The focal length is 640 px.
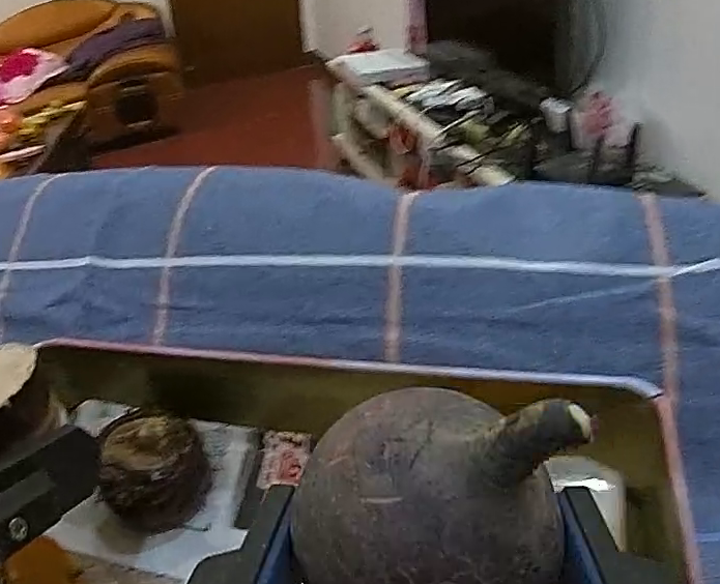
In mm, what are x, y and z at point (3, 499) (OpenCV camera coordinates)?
(-73, 40, 110)

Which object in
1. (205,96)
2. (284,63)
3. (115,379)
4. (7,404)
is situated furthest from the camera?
(284,63)

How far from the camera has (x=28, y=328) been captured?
9.68 inches

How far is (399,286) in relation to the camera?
0.694 ft

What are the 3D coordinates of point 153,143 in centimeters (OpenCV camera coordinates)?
(-108.3, -78.1, 315.2)

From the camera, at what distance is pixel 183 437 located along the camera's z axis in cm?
18.3

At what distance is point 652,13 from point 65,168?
1.83 meters

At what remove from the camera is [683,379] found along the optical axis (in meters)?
0.18

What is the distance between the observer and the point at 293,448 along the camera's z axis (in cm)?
19.9

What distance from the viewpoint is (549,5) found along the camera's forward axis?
128.4 centimetres

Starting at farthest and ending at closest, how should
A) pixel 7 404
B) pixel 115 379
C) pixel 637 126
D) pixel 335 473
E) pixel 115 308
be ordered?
pixel 637 126 → pixel 115 308 → pixel 115 379 → pixel 7 404 → pixel 335 473

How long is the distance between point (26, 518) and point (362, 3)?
3.32 m

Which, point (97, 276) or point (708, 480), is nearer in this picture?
point (708, 480)

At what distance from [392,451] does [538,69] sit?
1.48 m

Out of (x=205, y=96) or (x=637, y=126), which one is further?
(x=205, y=96)

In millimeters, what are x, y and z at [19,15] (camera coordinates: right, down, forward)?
(-2108, -1707, 3228)

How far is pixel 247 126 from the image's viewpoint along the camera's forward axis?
3.24m

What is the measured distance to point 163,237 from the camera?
0.801ft

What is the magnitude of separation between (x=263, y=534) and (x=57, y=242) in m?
0.21

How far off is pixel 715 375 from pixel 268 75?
172.55 inches

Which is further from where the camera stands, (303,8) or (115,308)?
(303,8)

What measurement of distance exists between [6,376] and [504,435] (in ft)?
0.38

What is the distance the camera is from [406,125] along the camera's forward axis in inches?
65.32
